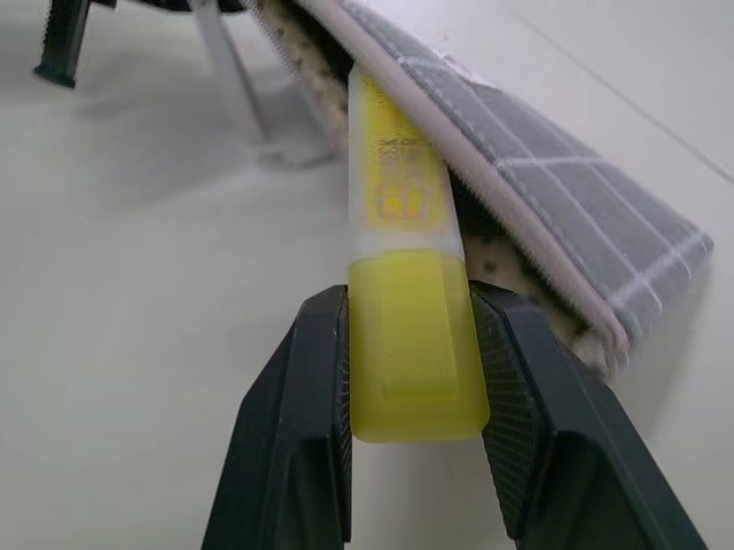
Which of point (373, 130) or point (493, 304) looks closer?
point (493, 304)

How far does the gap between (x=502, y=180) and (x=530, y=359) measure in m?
0.050

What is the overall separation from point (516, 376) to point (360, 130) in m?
0.076

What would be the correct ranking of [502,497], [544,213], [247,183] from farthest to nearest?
1. [247,183]
2. [544,213]
3. [502,497]

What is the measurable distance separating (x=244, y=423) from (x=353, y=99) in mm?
94

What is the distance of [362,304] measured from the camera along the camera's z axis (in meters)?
0.089

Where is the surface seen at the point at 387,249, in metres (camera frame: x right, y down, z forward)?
(0.005, -0.005, 0.095)

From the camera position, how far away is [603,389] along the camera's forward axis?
63mm

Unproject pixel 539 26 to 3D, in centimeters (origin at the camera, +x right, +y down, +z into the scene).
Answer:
(13.7, -19.1, 34.4)

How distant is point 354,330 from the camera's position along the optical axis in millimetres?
87

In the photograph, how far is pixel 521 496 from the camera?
64mm

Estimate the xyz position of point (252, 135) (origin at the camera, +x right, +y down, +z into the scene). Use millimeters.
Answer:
(-49, -63, 205)

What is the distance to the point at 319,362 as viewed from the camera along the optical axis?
0.069 m

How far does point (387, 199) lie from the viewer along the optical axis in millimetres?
102

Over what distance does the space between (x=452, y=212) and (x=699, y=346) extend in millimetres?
119

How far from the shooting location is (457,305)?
8.6cm

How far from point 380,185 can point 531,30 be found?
311mm

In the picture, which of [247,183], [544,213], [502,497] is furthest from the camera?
[247,183]

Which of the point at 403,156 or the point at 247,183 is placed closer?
the point at 403,156

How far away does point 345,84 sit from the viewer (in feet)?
0.453

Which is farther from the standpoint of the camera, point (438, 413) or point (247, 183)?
point (247, 183)

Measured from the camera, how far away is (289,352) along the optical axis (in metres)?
0.072

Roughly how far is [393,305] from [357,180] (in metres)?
0.036
